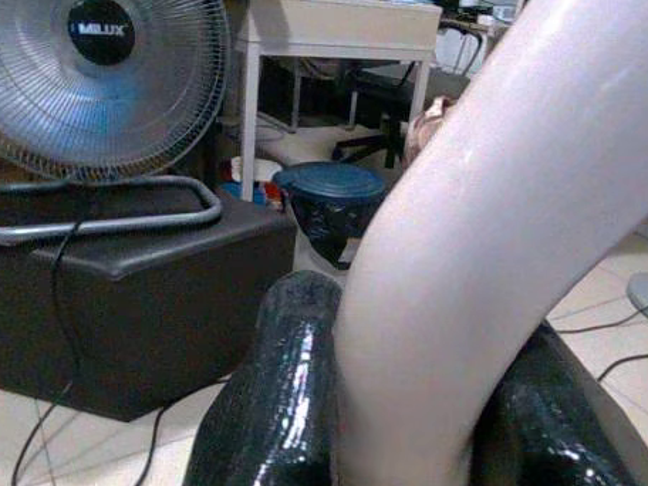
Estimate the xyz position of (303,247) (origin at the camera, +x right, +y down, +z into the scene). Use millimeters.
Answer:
(-44, 12, 1247)

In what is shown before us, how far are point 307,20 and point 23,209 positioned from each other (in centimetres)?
67.1

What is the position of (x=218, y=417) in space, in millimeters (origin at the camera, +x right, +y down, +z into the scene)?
(-11, 18, 60)

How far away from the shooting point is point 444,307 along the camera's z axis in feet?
0.205

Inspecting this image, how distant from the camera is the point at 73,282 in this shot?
84.9cm

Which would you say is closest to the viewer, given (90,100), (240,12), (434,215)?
(434,215)

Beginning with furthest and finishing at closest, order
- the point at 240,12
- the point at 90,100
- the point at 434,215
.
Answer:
the point at 240,12 → the point at 90,100 → the point at 434,215

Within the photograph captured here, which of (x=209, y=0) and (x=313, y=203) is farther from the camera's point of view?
(x=313, y=203)

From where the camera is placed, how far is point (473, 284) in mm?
61

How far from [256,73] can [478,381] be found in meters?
1.211

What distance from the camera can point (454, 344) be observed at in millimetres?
64

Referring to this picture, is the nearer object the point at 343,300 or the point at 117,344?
the point at 343,300

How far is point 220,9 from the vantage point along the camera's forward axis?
957 mm

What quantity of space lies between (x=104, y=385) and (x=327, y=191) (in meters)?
0.566

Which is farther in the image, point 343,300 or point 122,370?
point 122,370

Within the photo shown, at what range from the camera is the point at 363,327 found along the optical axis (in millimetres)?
65

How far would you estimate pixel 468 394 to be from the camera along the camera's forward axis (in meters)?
0.065

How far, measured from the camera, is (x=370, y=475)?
7.1 cm

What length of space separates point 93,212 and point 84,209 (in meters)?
0.019

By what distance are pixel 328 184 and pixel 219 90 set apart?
341 mm

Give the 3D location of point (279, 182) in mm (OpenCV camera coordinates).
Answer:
(-95, -129, 1247)

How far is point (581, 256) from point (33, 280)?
0.925 meters

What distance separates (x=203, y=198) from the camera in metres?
1.047
